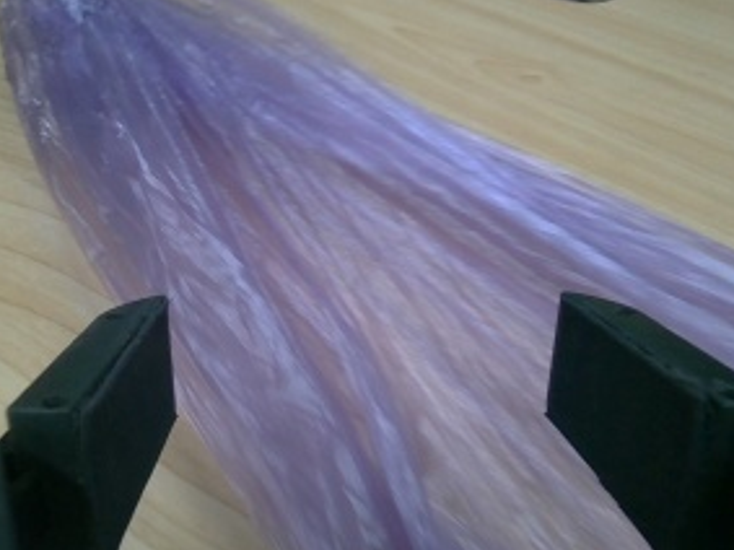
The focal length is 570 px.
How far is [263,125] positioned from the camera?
193mm

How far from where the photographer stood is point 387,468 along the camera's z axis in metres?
0.13

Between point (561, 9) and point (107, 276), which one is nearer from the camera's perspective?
point (107, 276)

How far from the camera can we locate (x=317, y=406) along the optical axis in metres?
0.14

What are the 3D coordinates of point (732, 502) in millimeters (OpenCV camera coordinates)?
(43, 27, 70)

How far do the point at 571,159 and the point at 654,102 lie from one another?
0.06 metres

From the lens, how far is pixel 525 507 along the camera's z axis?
133 millimetres

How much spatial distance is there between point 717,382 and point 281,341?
10.1cm

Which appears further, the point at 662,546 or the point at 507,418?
the point at 507,418

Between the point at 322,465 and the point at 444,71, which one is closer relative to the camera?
the point at 322,465

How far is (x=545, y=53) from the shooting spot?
0.25 metres

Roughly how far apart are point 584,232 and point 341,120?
3.58 inches

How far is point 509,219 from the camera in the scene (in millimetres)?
188

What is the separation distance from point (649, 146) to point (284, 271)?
0.487 ft

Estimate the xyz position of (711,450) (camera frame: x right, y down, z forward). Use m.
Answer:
(0.040, 0.020, 0.068)

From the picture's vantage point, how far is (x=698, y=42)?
0.27 metres

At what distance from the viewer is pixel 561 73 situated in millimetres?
243

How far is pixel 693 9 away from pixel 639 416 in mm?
285

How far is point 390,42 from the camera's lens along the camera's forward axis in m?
0.24

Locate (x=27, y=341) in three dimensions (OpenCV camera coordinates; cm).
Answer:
(-8.9, 1.7, 13.9)

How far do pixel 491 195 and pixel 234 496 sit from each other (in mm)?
125

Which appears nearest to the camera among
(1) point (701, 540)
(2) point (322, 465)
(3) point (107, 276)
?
(1) point (701, 540)

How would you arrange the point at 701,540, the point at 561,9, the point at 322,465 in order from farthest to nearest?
the point at 561,9, the point at 322,465, the point at 701,540
